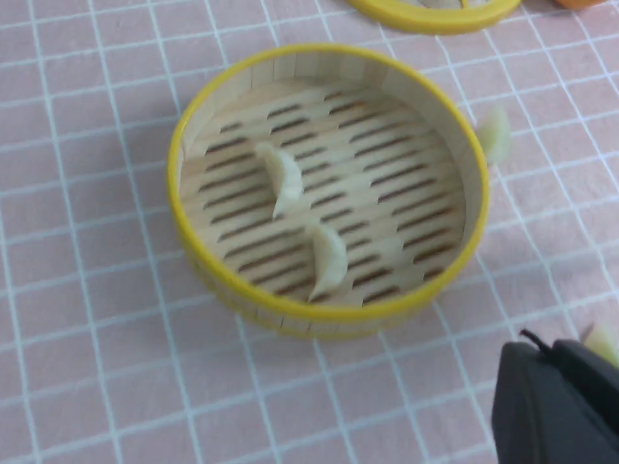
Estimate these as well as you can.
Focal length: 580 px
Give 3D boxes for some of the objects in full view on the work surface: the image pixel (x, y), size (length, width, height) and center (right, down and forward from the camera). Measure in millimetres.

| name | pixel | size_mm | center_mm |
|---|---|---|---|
| bamboo steamer basket | [387, 160] | [213, 212, 62] | [12, -33, 421] |

